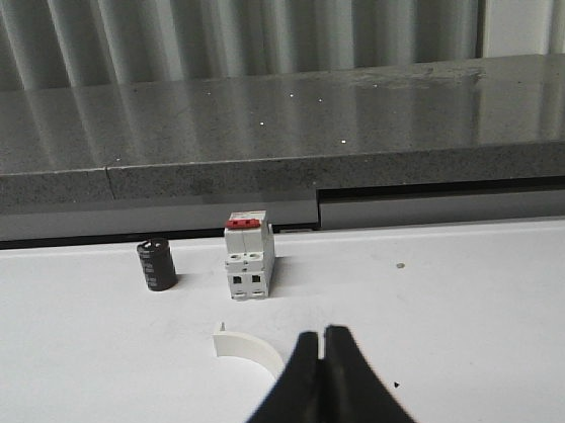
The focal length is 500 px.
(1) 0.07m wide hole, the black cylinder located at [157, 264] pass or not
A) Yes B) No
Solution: A) Yes
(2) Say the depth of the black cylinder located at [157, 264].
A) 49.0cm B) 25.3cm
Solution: A) 49.0cm
